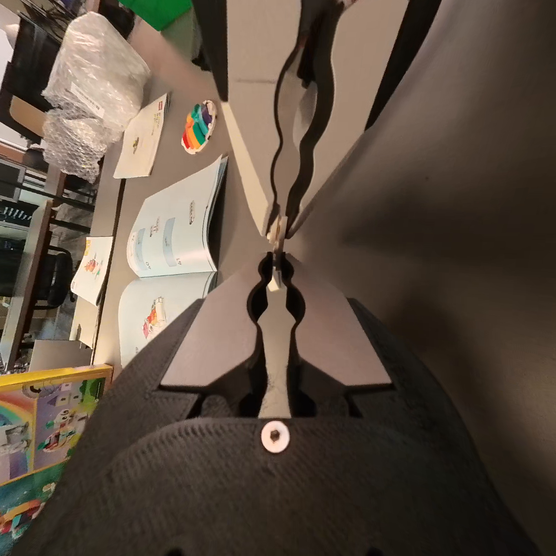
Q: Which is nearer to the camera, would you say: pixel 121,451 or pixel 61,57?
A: pixel 121,451
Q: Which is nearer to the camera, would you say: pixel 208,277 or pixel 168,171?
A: pixel 208,277
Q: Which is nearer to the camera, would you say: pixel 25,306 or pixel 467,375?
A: pixel 467,375
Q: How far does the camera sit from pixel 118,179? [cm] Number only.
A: 46.2
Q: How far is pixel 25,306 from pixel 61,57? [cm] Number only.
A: 195.6
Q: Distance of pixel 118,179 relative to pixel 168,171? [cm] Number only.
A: 22.0
